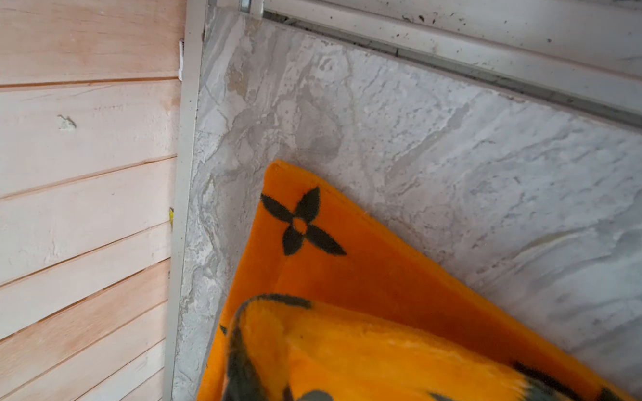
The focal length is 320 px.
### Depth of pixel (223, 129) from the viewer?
8.7 inches

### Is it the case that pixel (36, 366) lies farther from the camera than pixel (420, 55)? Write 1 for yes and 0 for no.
1

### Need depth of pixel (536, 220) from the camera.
5.8 inches

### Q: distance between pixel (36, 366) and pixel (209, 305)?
6.1 inches

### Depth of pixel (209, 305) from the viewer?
11.8 inches

